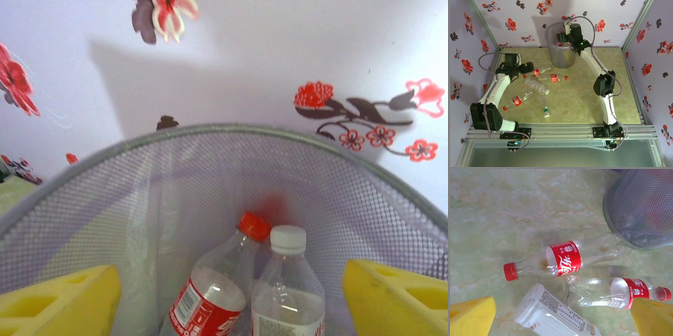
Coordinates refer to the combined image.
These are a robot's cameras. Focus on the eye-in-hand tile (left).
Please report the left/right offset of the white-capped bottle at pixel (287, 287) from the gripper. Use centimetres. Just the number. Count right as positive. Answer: 5.2
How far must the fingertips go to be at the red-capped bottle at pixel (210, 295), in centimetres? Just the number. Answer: 17.4
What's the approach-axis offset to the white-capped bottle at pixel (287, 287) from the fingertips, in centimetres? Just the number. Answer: 10.2
